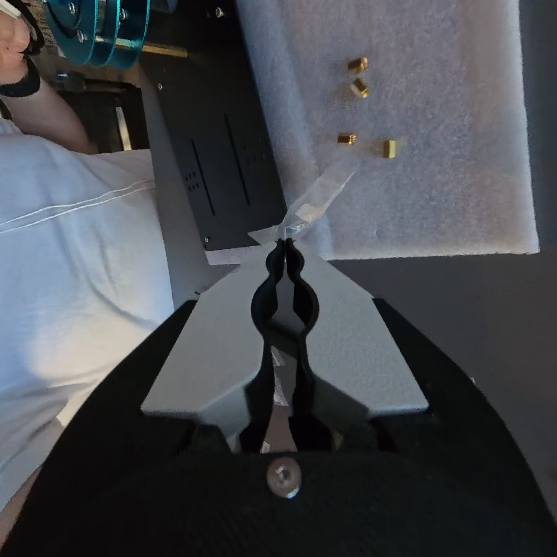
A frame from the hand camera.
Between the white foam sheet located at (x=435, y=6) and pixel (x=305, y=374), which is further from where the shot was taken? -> The white foam sheet located at (x=435, y=6).
